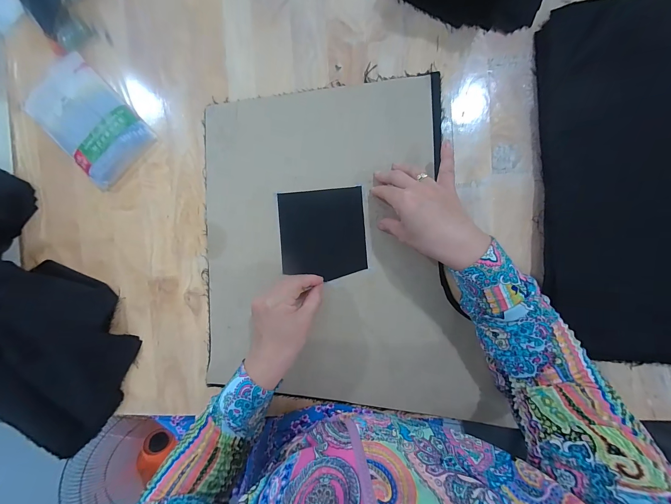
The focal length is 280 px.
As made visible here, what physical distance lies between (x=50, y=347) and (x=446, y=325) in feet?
1.700

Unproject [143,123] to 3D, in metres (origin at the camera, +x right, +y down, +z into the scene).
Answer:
(-0.272, -0.181, 0.401)

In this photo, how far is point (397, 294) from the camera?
374 mm

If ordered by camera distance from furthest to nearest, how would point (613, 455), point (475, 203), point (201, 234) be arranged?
point (201, 234) > point (475, 203) > point (613, 455)

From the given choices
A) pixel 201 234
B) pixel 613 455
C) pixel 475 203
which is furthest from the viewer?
pixel 201 234

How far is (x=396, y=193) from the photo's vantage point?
315 millimetres

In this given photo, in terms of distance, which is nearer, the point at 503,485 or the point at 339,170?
the point at 503,485

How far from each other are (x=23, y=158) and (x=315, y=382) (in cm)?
55.3

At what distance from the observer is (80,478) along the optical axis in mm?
775

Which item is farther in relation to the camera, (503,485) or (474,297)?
(474,297)

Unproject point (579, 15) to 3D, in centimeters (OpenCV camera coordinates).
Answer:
(27.7, -26.8, 32.2)

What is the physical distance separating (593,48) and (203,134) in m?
0.487

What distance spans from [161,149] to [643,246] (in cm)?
66.4

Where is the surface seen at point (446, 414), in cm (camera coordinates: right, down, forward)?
(14.4, 21.1, 36.7)

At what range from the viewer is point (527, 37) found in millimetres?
355

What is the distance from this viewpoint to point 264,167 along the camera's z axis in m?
0.388

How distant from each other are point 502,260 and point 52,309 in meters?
0.539

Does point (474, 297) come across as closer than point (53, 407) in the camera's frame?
Yes

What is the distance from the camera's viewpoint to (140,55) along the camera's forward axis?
0.403m

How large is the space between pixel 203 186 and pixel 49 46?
0.302 meters

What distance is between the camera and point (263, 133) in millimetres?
388

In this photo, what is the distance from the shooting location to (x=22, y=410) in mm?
385

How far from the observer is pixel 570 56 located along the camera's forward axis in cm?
32.4
